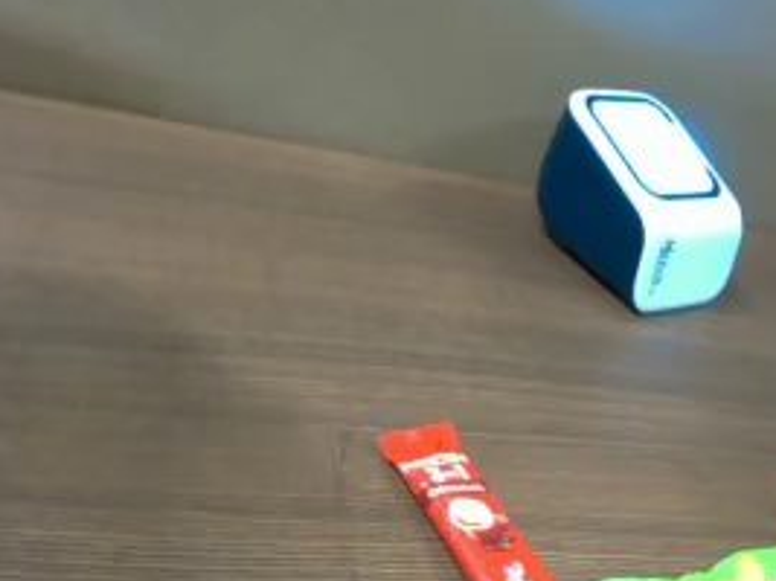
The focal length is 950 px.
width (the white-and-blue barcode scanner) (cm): 13.7
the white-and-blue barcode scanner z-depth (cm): 51.9
